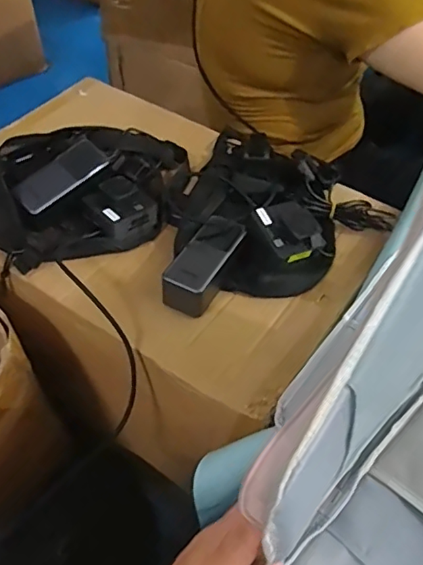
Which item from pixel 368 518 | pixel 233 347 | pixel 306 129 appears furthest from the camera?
pixel 306 129

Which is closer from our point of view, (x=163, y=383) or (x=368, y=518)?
(x=368, y=518)

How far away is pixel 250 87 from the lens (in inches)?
34.03

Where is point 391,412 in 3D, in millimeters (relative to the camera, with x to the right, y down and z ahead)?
(164, 118, 477)

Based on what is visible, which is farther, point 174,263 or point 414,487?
point 174,263

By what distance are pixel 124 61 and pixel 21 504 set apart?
119.8cm

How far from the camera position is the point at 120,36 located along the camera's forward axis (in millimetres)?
1446

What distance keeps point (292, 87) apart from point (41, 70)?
5.455ft

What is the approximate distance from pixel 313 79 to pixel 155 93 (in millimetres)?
725

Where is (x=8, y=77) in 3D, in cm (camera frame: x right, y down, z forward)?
(-82.9, -83.5, 215.3)

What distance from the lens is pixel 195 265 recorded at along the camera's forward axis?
63.3 centimetres

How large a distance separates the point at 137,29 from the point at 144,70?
102 millimetres

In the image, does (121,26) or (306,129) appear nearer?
(306,129)

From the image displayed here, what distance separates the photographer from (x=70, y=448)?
0.735 meters

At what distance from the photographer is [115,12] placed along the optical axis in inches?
55.16

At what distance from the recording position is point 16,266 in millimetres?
641

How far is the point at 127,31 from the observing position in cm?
142.2

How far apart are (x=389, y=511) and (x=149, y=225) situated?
44.8 cm

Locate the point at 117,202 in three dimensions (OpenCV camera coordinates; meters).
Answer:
(-0.120, -0.102, 0.669)

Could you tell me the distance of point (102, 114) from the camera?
0.879 m

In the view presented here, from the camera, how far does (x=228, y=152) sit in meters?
0.798

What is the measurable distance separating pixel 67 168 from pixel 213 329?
0.976 feet

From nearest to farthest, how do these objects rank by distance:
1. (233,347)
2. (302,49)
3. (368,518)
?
(368,518) → (233,347) → (302,49)
